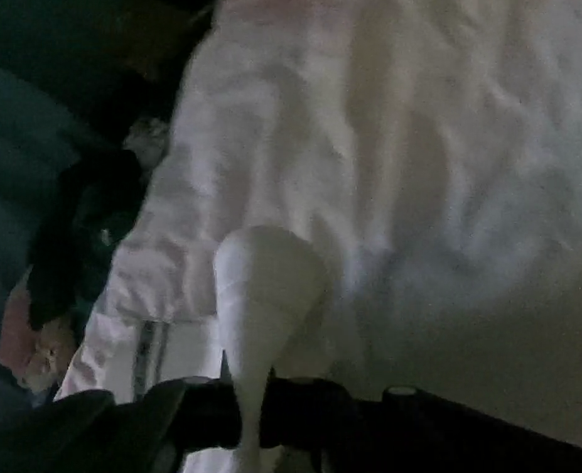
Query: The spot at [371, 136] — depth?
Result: About 38.7 cm
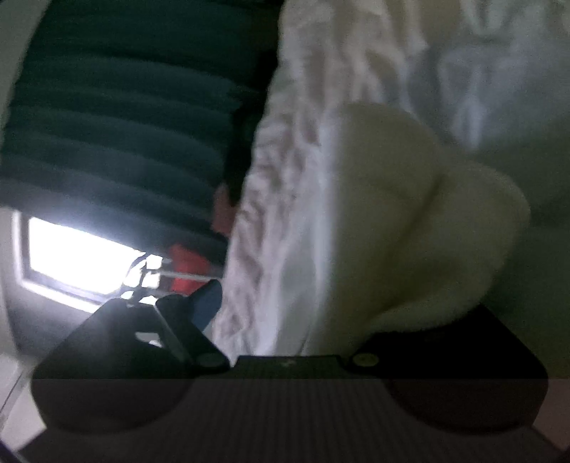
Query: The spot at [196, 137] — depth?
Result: About 144.1 cm
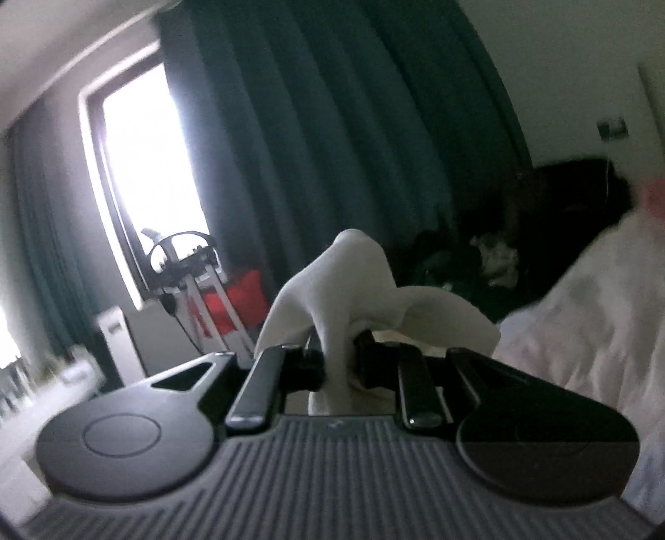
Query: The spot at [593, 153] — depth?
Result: About 105.4 cm
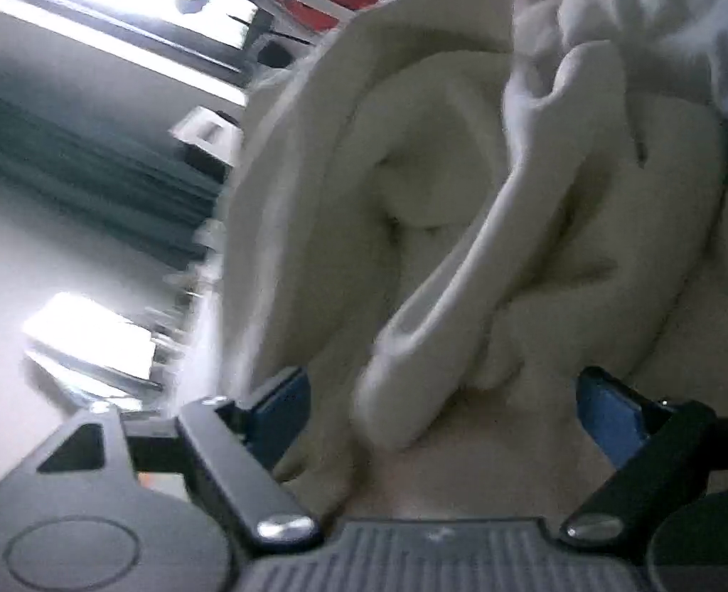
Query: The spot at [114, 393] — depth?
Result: About 167.4 cm
